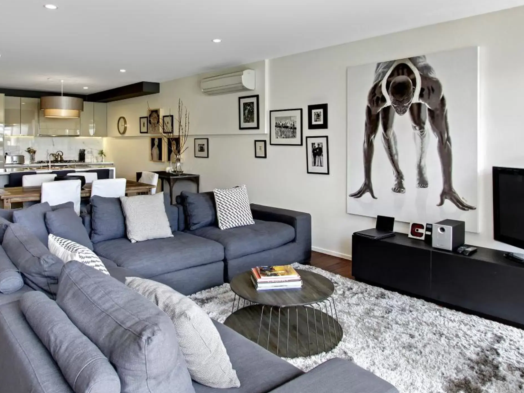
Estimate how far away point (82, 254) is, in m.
2.268
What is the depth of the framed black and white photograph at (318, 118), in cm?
499.2
